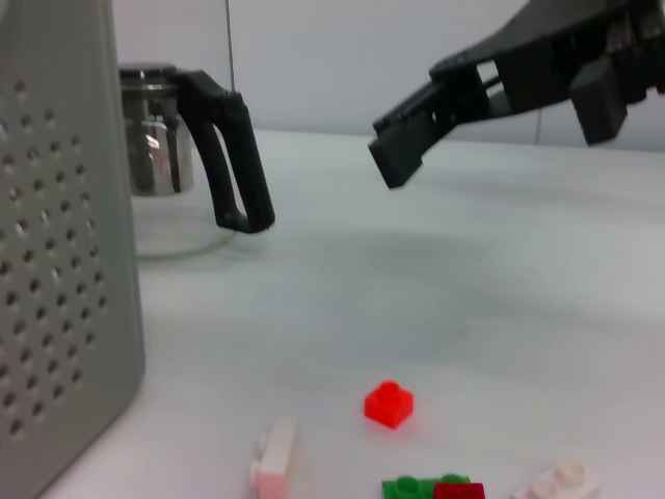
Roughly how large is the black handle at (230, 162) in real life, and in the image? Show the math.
Physical size ≈ 10.9 cm
Edges: (199, 71), (254, 232)
Size in the image = sqrt((254 - 199)^2 + (232 - 71)^2) = 170 px
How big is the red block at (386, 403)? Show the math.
Physical size ≈ 1.8 cm
Edges: (370, 392), (406, 417)
Size in the image = sqrt((406 - 370)^2 + (417 - 392)^2) = 44 px
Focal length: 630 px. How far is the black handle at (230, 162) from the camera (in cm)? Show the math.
Distance = focal length * physical size / size in the image = 630 * 10.9 / 170 = 40.4 cm
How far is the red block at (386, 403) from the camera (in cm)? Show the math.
Distance = focal length * physical size / size in the image = 630 * 1.8 / 44 = 25.8 cm
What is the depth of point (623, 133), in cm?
72.6
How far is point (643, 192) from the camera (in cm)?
56.3
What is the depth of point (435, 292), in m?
0.39
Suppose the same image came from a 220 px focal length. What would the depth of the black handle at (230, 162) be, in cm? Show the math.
Distance = focal length * physical size / size in the image = 220 * 10.9 / 170 = 14.1 cm
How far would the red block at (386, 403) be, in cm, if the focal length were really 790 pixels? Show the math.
Distance = focal length * physical size / size in the image = 790 * 1.8 / 44 = 32.3 cm
